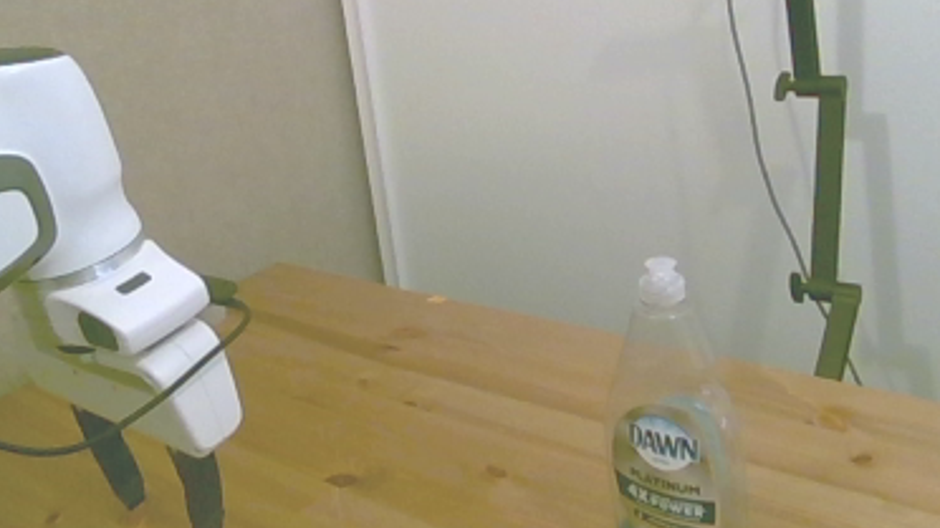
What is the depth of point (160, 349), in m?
0.59
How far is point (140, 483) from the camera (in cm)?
73.0
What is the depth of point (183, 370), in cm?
58.7
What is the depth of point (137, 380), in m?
0.62
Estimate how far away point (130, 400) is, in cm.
63.1
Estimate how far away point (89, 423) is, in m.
0.70
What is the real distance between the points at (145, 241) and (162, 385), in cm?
9.8
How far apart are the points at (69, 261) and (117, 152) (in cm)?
7.2
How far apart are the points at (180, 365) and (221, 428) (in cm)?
5.0
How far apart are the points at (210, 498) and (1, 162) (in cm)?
27.2
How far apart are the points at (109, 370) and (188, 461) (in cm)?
7.7
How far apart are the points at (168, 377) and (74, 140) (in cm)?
14.9
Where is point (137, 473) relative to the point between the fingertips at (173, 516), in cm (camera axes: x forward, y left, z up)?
2.2, 3.2, 2.3
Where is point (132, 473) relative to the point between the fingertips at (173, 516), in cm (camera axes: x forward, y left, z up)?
1.9, 3.4, 2.4
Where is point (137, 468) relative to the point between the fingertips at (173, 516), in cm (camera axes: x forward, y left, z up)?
2.2, 3.2, 2.7
